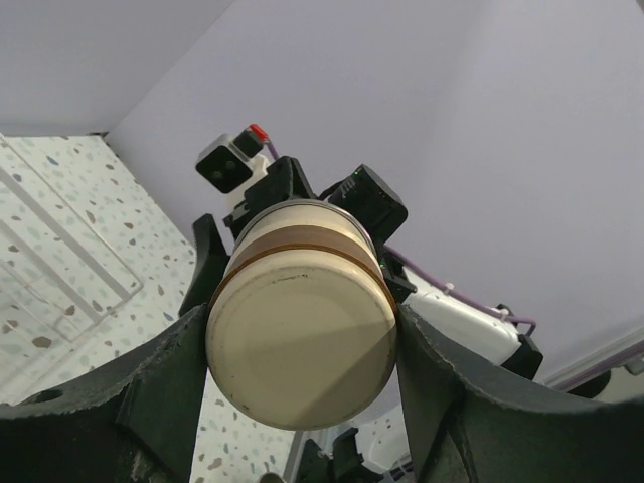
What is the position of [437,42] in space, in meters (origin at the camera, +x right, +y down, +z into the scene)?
(0.201, -0.373, 0.720)

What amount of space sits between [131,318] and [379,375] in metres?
0.570

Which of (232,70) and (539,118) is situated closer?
(539,118)

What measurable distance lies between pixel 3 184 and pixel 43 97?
0.538 feet

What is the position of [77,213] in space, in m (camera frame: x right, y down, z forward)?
(-0.407, -0.050, 0.632)

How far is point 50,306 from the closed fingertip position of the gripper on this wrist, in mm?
500

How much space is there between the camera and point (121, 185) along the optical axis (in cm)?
77.2

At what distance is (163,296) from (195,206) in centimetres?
27.0

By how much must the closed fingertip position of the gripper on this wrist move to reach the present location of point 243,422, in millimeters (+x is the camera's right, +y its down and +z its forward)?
(-136, 275, 509)

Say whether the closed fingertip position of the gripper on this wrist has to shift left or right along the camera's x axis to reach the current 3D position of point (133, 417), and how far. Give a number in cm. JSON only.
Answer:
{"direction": "left", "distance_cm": 3.0}

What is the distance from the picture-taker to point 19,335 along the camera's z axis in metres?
0.448

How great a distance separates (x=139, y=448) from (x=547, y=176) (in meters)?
0.832

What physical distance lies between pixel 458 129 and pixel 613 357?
572 millimetres

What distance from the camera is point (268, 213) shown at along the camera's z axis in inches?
6.67

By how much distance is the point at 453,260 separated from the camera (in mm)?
823

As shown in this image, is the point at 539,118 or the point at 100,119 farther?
the point at 100,119

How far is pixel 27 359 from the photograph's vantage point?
440 mm

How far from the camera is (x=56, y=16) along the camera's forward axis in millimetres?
506

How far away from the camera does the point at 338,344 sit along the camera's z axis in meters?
0.124

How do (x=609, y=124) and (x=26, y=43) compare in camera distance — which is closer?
(x=26, y=43)

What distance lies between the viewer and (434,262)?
83.1cm

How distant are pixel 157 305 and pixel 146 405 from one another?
0.632 meters

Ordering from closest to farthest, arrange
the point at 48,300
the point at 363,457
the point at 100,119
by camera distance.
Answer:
the point at 48,300 < the point at 363,457 < the point at 100,119

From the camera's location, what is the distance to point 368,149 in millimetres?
793

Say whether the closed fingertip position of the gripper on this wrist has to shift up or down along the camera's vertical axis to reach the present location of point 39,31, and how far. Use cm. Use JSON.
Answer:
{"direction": "up", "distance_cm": 30.3}

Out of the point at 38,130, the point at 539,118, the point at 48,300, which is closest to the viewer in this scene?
the point at 48,300

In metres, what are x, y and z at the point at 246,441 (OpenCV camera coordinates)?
(-0.135, 0.321, 0.636)
